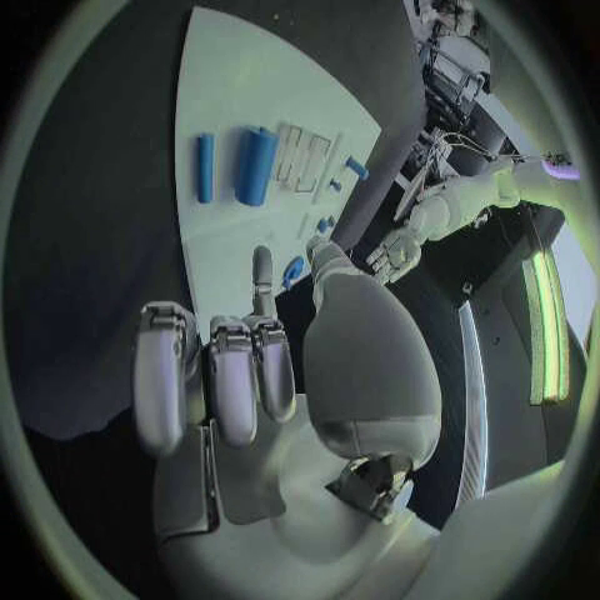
Prompt: Seen from the camera, which is farther off, pixel (193, 286) or pixel (411, 169)? Tell me briefly.
Response: Pixel (411, 169) is the farther one.

Prompt: What's the distance to pixel (229, 261) from the camera position? Tell me briefly.
Response: It's 23.1 cm away.

Prompt: How far is pixel (243, 196) from where the picture was taken? Tell me briefly.
Response: Around 15.0 cm.

Prompt: Determine the distance from pixel (168, 185) to pixel (259, 120). Tell me briefly.
Response: Looks like 9.8 cm.

